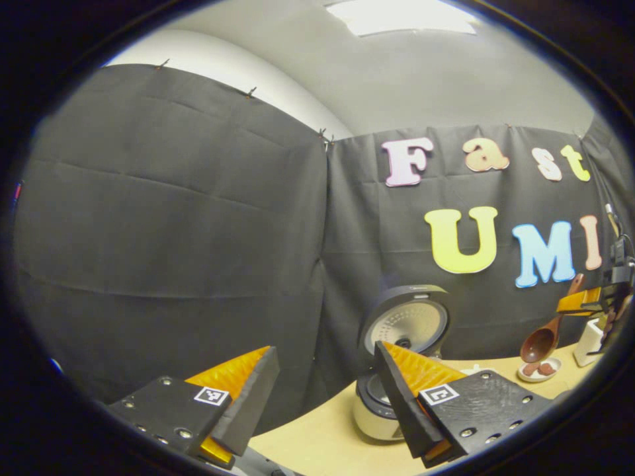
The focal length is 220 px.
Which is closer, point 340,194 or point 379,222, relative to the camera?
point 379,222

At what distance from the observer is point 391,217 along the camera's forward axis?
1.00 meters

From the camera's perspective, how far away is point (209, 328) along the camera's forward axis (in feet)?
2.09

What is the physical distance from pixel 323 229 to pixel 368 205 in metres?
0.30

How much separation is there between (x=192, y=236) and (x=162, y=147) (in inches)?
16.33

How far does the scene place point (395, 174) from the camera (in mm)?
1056

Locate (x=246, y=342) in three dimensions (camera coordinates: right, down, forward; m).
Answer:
(-0.294, 0.478, 0.730)

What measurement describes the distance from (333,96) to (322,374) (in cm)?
341.3

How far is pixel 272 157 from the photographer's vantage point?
3.301 feet

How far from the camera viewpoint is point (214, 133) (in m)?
0.75

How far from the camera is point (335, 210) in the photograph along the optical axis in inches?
46.65

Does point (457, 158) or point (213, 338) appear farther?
point (457, 158)

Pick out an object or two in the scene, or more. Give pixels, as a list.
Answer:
- open rice cooker (376, 418)

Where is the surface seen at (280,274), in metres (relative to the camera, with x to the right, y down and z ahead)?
(-0.171, 0.186, 0.937)

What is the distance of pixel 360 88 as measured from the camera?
206.2 cm

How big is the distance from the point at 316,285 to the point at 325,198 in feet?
1.93

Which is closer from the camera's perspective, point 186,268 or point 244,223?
point 186,268

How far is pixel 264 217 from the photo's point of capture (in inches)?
36.46
